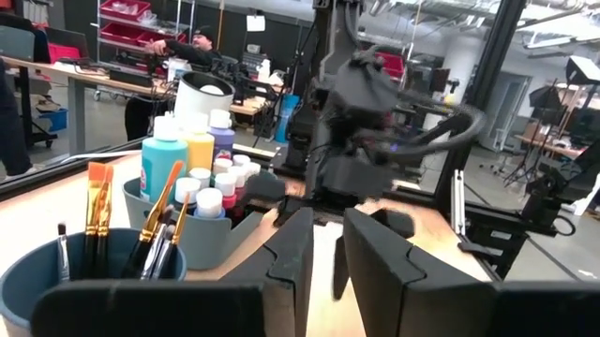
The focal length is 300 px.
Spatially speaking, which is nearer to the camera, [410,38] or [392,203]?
[392,203]

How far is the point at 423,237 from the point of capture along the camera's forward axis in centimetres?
57.7

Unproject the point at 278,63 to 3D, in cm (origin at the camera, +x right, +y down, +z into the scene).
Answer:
(-34.4, -157.3, 440.5)

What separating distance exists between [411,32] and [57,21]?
4876 millimetres

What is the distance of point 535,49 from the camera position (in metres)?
4.312

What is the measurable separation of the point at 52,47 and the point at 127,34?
2.255 metres

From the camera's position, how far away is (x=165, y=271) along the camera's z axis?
19.8 cm

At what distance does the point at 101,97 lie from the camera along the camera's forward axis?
14.901 feet

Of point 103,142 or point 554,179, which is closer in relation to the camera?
point 554,179

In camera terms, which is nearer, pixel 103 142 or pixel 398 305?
pixel 398 305

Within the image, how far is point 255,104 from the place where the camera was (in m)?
2.157

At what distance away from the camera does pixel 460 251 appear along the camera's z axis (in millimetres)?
550

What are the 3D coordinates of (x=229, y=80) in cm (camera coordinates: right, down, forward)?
(-49.6, -61.8, 204.9)

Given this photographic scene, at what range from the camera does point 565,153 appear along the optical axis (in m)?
3.725

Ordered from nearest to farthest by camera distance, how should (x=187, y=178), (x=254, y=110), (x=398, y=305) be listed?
(x=398, y=305) < (x=187, y=178) < (x=254, y=110)

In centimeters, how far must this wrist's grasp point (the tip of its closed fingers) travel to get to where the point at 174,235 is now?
13.4

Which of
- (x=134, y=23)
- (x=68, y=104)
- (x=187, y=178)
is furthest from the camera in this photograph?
(x=134, y=23)

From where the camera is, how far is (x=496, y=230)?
2.357 feet

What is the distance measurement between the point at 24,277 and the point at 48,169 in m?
0.423

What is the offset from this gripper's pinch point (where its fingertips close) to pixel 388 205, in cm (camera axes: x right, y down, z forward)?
(18.7, 5.9, 58.5)

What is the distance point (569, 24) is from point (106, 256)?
18.274 feet

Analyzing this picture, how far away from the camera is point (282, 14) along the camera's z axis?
425.8 centimetres

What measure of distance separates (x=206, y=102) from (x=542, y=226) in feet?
2.654

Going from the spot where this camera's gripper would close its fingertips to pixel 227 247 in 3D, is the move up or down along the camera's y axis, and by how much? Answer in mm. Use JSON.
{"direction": "down", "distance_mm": 75}

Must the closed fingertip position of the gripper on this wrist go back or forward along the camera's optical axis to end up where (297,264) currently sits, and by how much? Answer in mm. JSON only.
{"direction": "back", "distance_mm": 43}

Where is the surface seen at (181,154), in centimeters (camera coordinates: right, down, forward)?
(-14.1, -1.9, 35.3)

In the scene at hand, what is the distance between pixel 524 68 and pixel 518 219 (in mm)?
4872
